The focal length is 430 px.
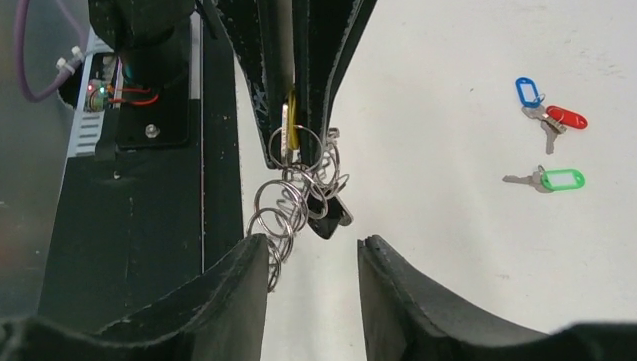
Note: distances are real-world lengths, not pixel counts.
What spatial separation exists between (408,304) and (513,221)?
0.371 metres

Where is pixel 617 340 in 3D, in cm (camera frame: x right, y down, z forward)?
(2.3, 1.2, 3.2)

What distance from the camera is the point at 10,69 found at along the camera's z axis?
47.2 cm

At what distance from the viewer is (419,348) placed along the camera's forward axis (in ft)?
0.213

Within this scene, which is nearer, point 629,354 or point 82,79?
point 629,354

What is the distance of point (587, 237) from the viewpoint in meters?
0.412

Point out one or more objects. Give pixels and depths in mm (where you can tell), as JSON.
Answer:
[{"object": "green-tagged key", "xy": [562, 179], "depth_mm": 446}, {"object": "keyring", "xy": [287, 204]}, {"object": "blue-tagged key", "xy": [526, 90], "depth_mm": 511}]

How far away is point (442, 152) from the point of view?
45.4 centimetres

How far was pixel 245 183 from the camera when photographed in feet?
1.362

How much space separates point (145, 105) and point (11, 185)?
0.470 ft

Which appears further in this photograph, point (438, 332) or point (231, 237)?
point (231, 237)

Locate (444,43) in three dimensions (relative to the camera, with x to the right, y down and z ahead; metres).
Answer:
(0.159, -0.173, 0.549)

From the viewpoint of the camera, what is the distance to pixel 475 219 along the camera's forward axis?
1.354 ft

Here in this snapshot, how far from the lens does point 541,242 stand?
1.329 ft

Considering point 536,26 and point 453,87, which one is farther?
point 536,26

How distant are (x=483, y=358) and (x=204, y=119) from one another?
446mm

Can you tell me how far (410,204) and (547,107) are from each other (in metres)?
0.219

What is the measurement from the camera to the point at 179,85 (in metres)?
0.465
